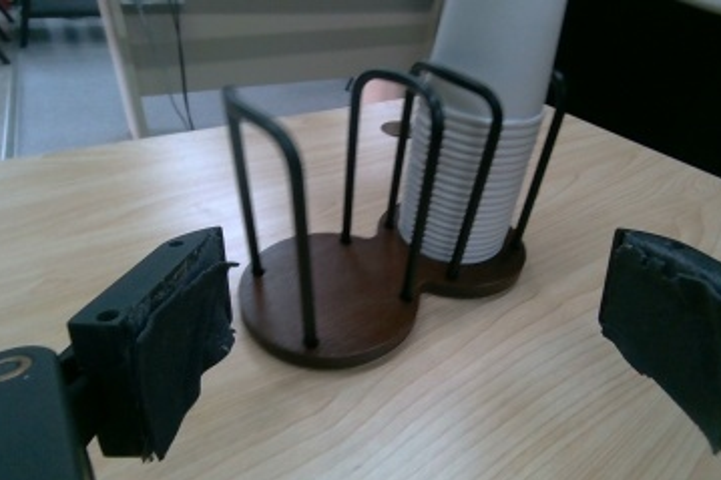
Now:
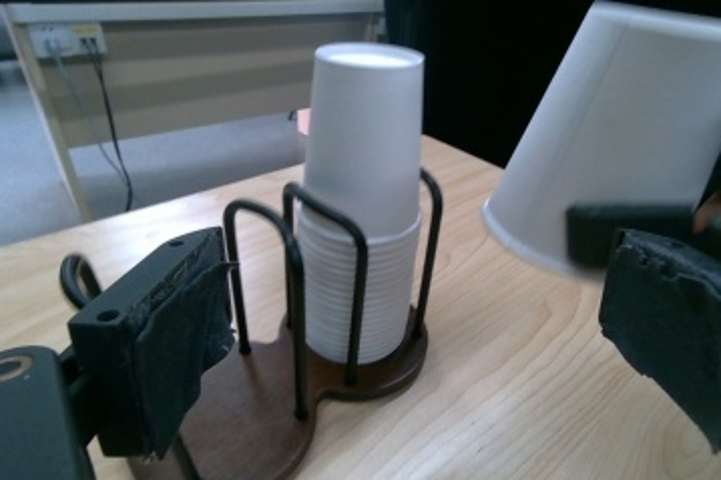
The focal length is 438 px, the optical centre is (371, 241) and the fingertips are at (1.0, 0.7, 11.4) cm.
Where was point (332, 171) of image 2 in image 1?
[468, 43]
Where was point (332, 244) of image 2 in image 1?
[459, 123]
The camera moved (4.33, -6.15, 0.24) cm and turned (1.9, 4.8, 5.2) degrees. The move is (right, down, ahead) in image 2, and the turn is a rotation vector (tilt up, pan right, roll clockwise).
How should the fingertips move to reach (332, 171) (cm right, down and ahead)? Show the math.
Same point in image 1: (468, 43)
Lens distortion: small
Without the rotation = (468, 43) rotated by (-1.9, -4.8, -5.2) degrees = (412, 57)
Disparity in y = 57 - 171 = -114 px
Pixels from centre = 57 - 241 = -184 px
Depth = (focal length · move down - pixels from centre · move ahead) / disparity = (438 · (-6.15) - (-184) · 0.24) / (-114) = (-2693.7 - (-44.16)) / (-114) = -2649.54 / (-114) = 23.2 cm
Right of the camera = (x - centre x) · depth / focal length = (332 - 371) · 23.2 / 438 = -2.1 cm
Down from the camera = (y - centre y) · depth / focal length = (171 - 241) · 23.2 / 438 = -3.7 cm
Offset = (right, down, depth) - fingertips = (-2.1, -3.7, 23.2) - (1.0, 0.7, 11.4) = (-3.1, -4.4, 11.8) cm
Would the fingertips close on that exact spot? no
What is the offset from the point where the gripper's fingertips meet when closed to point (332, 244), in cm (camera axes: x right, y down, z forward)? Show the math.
Same point in image 1: (459, 123)
Lens distortion: small
Without the rotation = (459, 123) rotated by (-1.9, -4.8, -5.2) degrees = (411, 134)
Disparity in y = 134 - 244 = -110 px
Pixels from centre = 134 - 241 = -107 px
Depth = (focal length · move down - pixels from centre · move ahead) / disparity = (438 · (-6.15) - (-107) · 0.24) / (-110) = (-2693.7 - (-25.68)) / (-110) = -2668.02 / (-110) = 24.3 cm
Right of the camera = (x - centre x) · depth / focal length = (332 - 371) · 24.3 / 438 = -2.2 cm
Down from the camera = (y - centre y) · depth / focal length = (244 - 241) · 24.3 / 438 = 0.2 cm
Offset = (right, down, depth) - fingertips = (-2.2, 0.2, 24.3) - (1.0, 0.7, 11.4) = (-3.2, -0.5, 12.9) cm
Would the fingertips close on that exact spot? no
